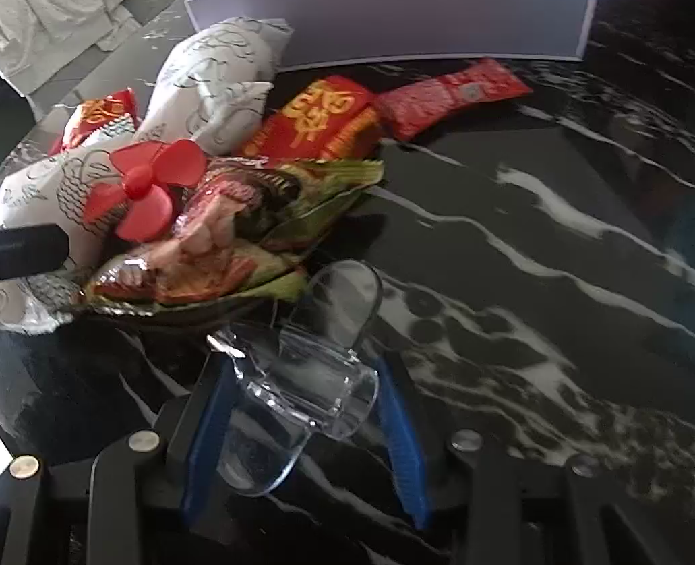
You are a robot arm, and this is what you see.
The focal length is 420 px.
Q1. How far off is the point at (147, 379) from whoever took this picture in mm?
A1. 142

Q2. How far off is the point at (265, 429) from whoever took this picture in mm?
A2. 131

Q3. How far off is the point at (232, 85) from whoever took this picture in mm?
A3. 148

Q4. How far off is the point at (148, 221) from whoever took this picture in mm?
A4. 135

